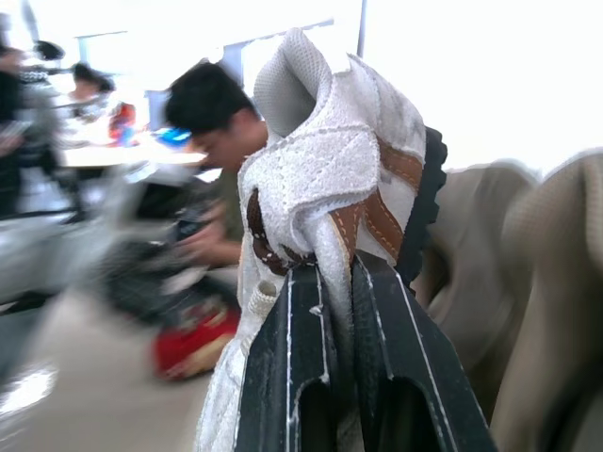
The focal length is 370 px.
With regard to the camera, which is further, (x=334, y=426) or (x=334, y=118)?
(x=334, y=118)

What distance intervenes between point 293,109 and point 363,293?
5.9 centimetres

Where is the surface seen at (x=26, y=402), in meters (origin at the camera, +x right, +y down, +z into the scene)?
(-0.270, 0.169, 0.358)

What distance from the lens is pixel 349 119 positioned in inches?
3.75

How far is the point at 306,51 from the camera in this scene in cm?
9.7

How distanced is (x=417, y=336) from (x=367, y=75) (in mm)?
81

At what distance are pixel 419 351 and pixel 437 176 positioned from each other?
0.082 meters

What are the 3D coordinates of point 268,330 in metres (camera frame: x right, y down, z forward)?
(-0.006, 0.019, 0.069)

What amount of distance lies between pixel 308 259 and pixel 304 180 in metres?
0.018

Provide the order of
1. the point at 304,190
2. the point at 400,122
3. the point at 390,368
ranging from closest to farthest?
1. the point at 390,368
2. the point at 304,190
3. the point at 400,122

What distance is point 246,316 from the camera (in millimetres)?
113

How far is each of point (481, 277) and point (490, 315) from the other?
0.69 inches

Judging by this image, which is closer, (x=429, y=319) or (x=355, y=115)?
(x=429, y=319)

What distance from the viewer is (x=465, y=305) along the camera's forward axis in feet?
0.545

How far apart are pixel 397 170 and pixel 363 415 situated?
7.4 centimetres

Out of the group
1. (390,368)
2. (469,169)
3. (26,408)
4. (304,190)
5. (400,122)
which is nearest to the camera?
(390,368)

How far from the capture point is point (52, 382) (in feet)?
1.253

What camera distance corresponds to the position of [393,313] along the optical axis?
66 mm

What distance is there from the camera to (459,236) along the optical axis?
0.178 meters

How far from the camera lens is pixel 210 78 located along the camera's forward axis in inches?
33.11

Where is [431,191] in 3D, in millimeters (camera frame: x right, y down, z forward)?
(44, -13, 126)

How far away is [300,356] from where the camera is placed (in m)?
0.060

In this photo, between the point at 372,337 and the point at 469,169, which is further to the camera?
the point at 469,169
